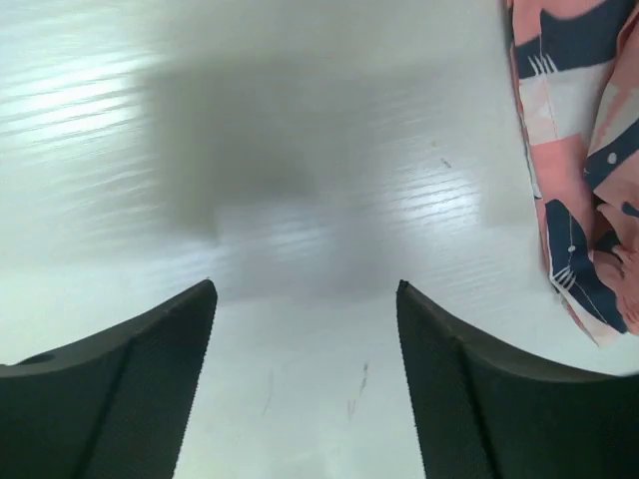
Operator: How far is the cloth located at (575, 47) from the end of the gripper fingers? I need it in mm. Answer in JSON.
Robot: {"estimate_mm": 144}
